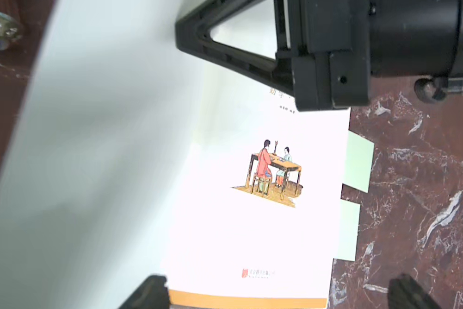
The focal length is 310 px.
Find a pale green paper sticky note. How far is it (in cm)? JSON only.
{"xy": [360, 147], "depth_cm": 33.6}
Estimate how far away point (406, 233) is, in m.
0.350
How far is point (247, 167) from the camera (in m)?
0.265
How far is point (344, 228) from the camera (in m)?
0.308
